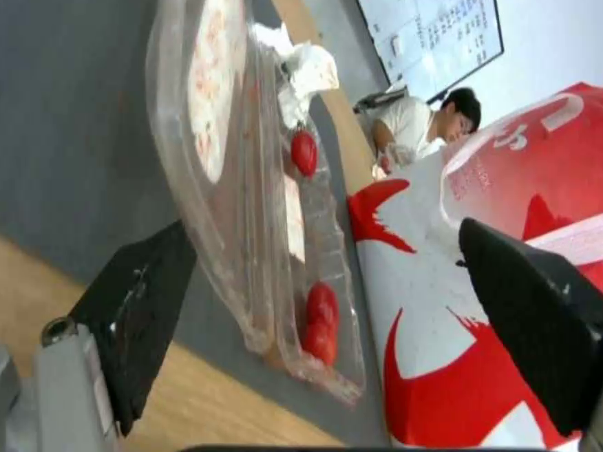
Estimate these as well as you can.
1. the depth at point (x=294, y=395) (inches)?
about 7.7 inches
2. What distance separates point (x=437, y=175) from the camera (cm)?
about 37.8 centimeters
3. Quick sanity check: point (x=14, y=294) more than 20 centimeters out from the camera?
no
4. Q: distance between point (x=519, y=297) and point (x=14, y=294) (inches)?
about 5.5 inches
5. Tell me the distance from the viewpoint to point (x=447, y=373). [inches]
about 11.6 inches
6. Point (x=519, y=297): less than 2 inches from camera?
no
